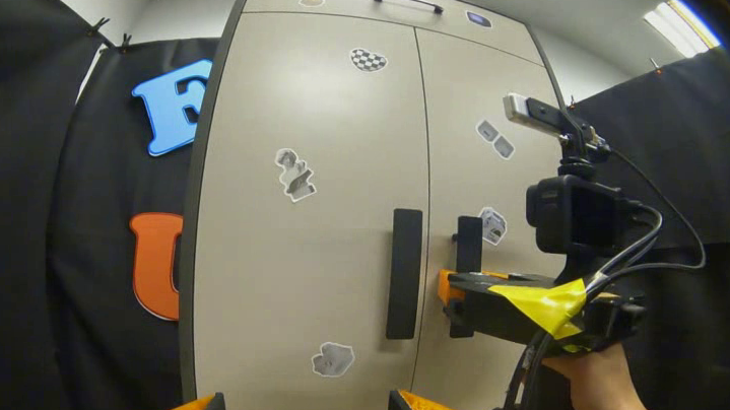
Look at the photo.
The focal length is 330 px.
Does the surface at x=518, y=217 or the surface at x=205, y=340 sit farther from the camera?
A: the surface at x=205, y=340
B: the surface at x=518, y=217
B

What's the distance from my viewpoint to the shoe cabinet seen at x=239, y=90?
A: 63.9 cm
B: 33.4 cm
B

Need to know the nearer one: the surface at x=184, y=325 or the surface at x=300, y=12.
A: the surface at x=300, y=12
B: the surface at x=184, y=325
B

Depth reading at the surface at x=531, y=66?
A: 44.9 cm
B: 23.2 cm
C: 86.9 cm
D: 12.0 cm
A

